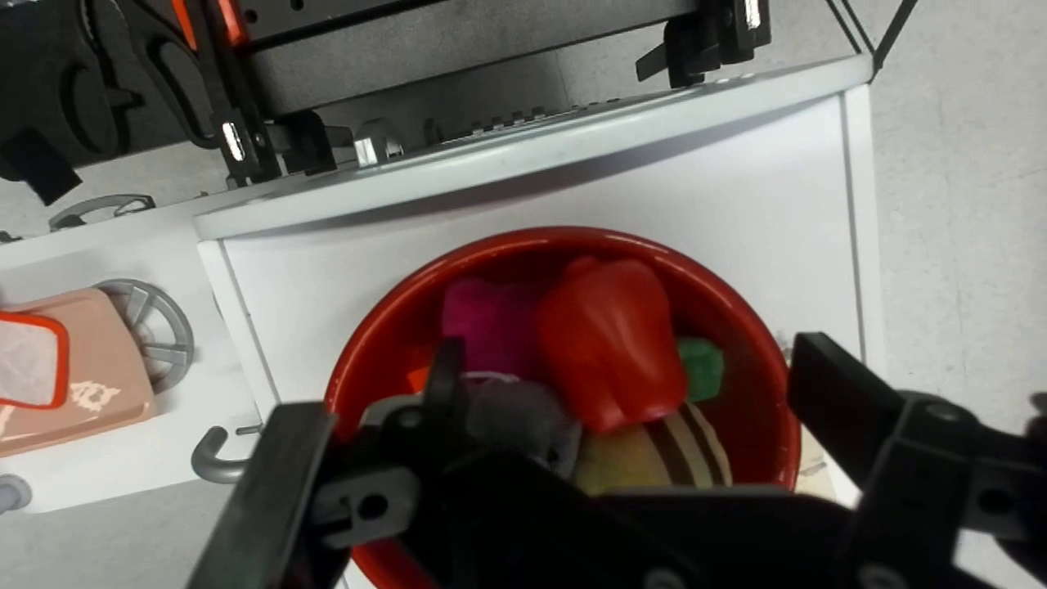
The 3D distance between the red pepper at pixel <605, 320> and the larger red bowl at pixel <528, 254> comes to 0.039 metres.
The red pepper has a width of 0.038 metres.
From the viewpoint of this photo, the larger red bowl is 0.193 metres away.
The red pepper lies at roughly 0.167 metres from the camera.
